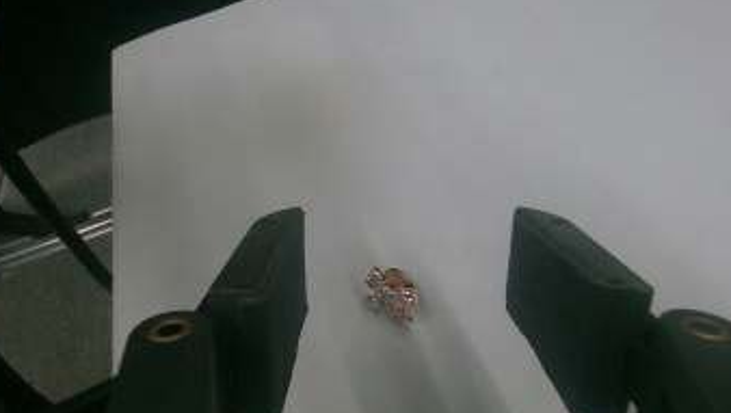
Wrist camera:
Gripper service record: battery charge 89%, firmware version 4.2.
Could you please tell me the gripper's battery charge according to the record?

The gripper's battery charge is 89%.

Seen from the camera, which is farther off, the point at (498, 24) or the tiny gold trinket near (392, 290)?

the point at (498, 24)

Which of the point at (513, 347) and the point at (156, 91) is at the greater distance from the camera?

the point at (156, 91)

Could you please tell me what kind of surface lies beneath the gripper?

A plain white tabletop

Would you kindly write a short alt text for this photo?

A small, shiny trinket sits between the two dark fingers of a gripper.

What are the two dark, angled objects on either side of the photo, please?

Gripper fingers

